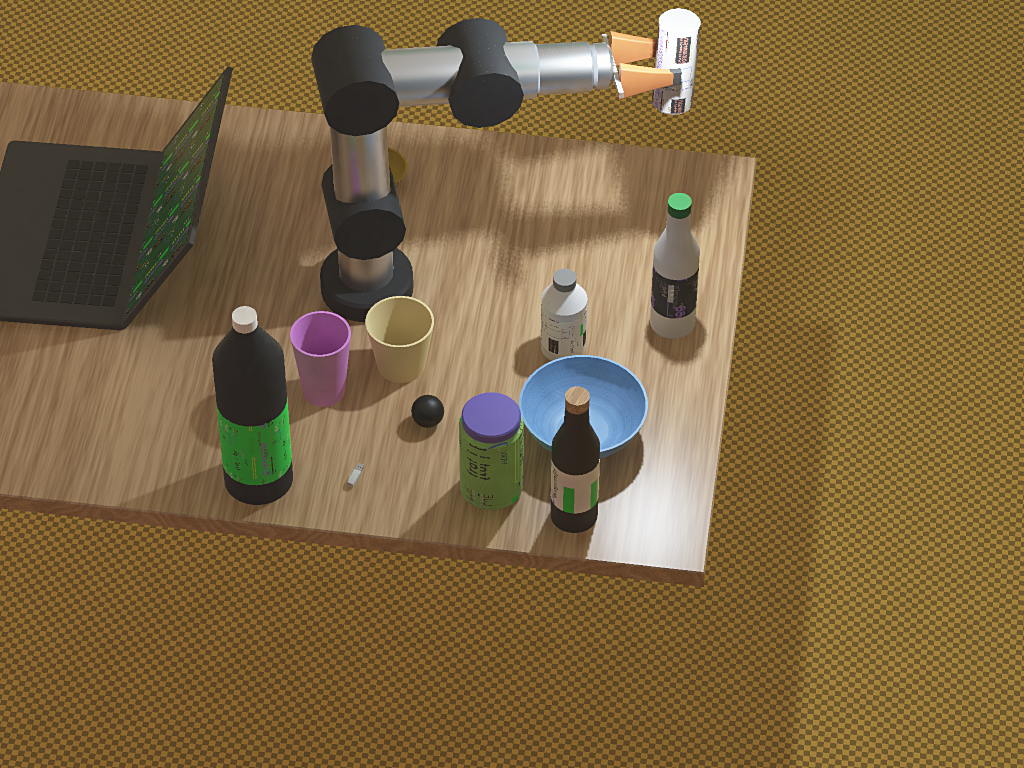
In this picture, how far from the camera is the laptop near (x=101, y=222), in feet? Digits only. 14.7
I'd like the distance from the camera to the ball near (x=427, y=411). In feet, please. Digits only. 13.8
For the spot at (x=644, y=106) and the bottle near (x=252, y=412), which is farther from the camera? spot at (x=644, y=106)
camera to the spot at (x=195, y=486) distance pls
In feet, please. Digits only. 13.7
